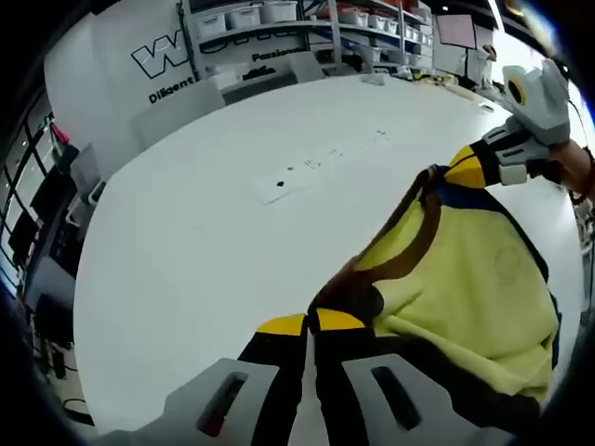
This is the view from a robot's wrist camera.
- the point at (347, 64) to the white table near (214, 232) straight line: 255.4cm
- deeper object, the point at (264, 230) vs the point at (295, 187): the point at (295, 187)
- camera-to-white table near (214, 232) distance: 21.7cm
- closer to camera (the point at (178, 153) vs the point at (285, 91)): the point at (178, 153)
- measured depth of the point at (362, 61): 177.5cm
